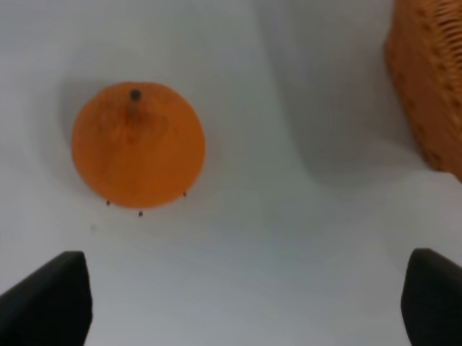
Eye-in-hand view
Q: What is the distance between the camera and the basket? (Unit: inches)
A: 10.1 inches
